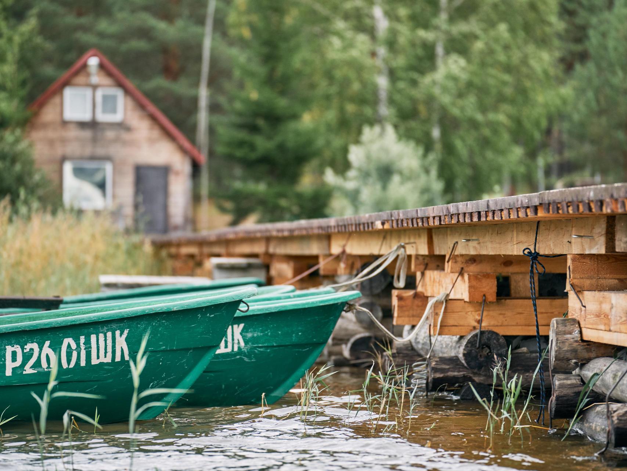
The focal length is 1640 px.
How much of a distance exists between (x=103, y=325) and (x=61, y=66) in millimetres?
63047

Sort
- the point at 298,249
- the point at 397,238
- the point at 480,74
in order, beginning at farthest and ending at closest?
the point at 480,74 → the point at 298,249 → the point at 397,238

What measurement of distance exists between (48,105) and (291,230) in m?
35.1

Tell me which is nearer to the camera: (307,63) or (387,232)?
(387,232)

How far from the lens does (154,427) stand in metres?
10.0

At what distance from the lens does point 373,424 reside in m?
10.0

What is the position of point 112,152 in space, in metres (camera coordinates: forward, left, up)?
(51.57, 6.29, 2.59)

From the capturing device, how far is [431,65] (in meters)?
49.9

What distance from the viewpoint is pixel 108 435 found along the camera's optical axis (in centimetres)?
966

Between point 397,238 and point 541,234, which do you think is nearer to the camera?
point 541,234

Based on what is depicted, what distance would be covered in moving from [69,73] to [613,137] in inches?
669

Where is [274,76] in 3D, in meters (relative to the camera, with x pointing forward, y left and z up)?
(49.91, 1.19, 4.82)

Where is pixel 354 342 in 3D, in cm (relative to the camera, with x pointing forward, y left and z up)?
(1572, -39, -102)

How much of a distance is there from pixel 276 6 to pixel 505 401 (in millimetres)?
40609

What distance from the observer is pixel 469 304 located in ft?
37.8

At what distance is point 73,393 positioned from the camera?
902cm

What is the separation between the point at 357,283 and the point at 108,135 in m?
36.4

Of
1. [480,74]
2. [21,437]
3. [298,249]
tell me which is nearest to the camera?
[21,437]

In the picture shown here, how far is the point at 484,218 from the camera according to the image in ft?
31.1

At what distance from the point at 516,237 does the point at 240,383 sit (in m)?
2.49

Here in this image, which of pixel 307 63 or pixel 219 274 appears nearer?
pixel 219 274

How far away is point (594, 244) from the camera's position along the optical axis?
28.6 feet

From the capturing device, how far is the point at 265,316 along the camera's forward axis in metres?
11.4
